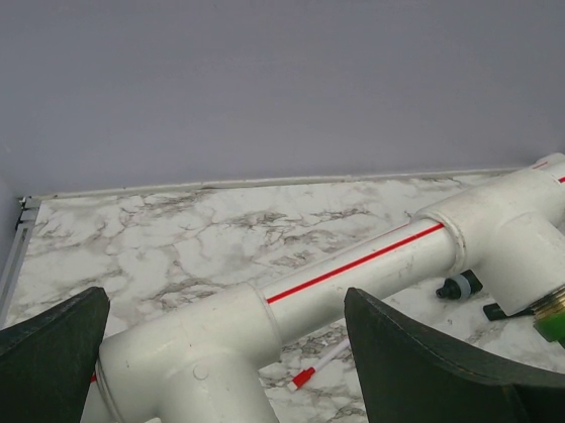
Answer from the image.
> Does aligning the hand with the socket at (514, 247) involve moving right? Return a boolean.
true
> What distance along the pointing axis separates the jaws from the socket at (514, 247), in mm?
23 mm
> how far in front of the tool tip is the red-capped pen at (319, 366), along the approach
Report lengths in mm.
134 mm
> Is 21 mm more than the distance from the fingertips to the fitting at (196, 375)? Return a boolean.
false
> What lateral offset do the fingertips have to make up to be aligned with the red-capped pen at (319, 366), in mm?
107 mm to the right
